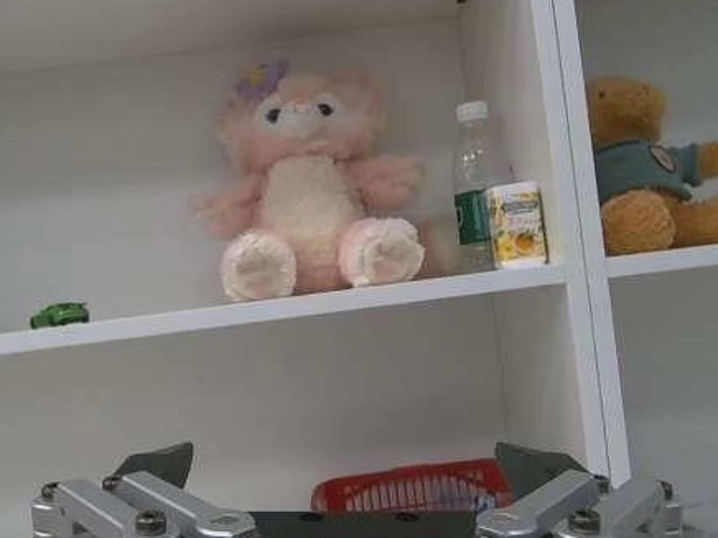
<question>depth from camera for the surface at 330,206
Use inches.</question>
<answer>26.6in</answer>
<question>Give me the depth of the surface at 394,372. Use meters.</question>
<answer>0.815m</answer>
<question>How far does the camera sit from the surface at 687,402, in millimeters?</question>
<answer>842mm</answer>
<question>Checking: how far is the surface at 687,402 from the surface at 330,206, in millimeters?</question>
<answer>532mm</answer>
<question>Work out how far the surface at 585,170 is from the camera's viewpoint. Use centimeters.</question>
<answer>60.0cm</answer>
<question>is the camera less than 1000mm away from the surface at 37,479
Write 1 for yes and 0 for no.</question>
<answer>1</answer>
